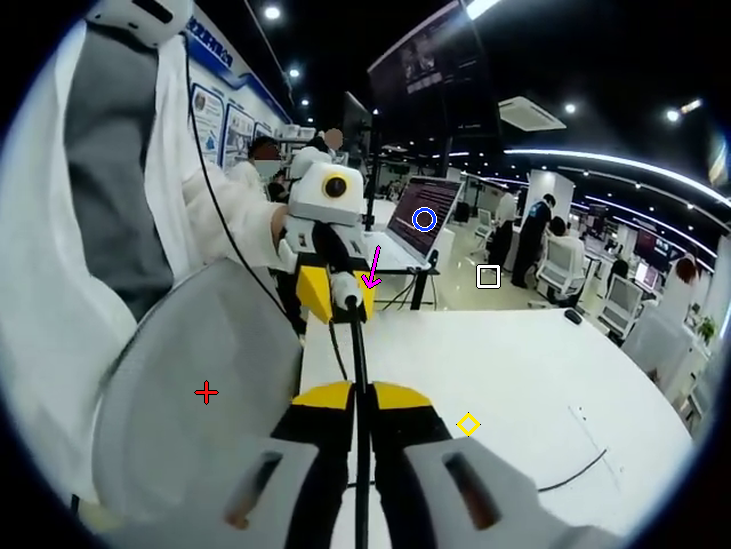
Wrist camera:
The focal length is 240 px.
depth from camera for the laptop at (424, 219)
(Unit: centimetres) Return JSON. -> {"result_cm": 68.3}
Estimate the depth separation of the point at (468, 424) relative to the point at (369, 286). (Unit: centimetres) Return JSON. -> {"result_cm": 13.9}
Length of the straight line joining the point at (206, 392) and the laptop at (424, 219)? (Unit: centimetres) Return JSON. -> {"result_cm": 66.7}
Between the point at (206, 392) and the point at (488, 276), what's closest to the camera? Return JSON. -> {"result": "point at (206, 392)"}
